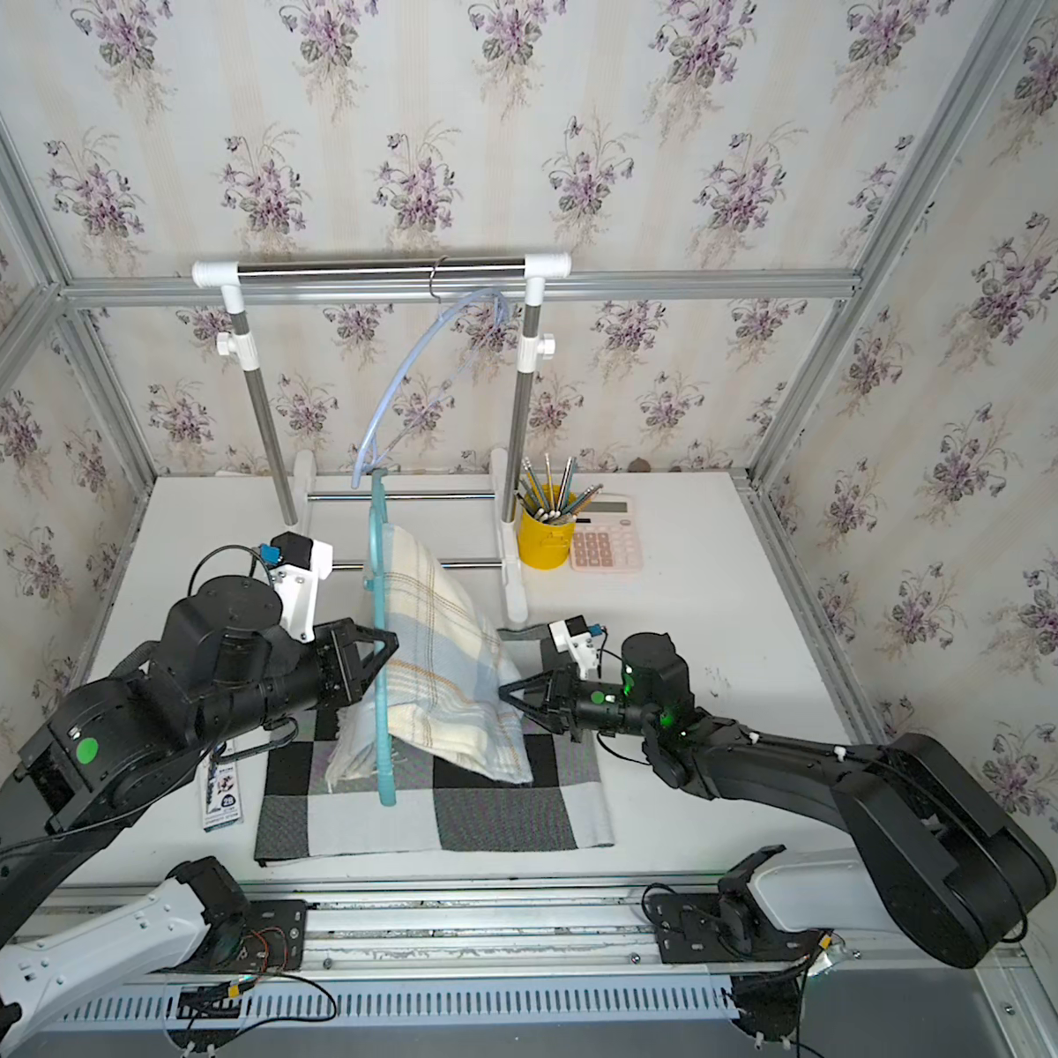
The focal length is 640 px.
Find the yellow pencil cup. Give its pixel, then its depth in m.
(540, 545), 1.037 m
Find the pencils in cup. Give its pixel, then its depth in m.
(547, 501), 1.065 m
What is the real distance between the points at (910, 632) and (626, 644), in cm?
51.3
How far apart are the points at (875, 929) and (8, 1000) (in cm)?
65.9
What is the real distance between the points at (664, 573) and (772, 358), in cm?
40.6
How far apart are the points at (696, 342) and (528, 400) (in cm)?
38.4
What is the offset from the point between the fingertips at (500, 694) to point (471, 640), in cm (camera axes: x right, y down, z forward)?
-3.9, -7.5, -4.1
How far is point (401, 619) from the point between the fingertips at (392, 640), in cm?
9.5
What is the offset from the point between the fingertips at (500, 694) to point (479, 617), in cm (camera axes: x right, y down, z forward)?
-2.7, -9.7, 0.0
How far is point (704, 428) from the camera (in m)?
1.210
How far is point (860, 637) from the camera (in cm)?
102.9
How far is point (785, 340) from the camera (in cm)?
105.6
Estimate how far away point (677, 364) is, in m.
1.113
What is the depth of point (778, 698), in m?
0.946
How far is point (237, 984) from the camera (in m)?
0.702
